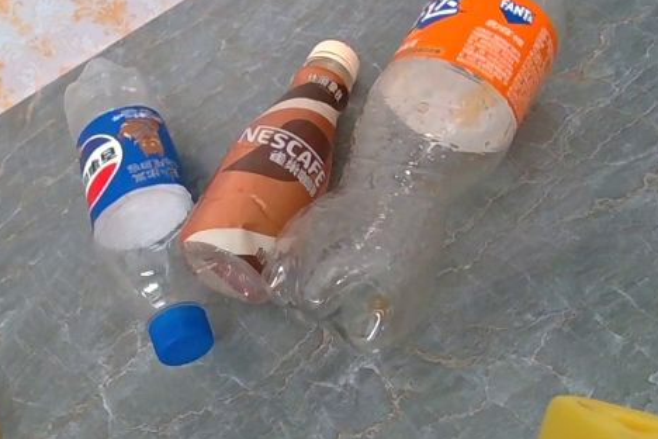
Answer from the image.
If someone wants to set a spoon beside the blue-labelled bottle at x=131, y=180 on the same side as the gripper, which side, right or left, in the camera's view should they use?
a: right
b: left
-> a
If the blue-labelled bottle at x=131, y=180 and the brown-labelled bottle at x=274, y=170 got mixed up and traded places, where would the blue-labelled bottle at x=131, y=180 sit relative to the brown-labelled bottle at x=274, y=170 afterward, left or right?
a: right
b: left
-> a
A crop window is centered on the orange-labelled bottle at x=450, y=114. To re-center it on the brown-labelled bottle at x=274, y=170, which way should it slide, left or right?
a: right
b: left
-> b
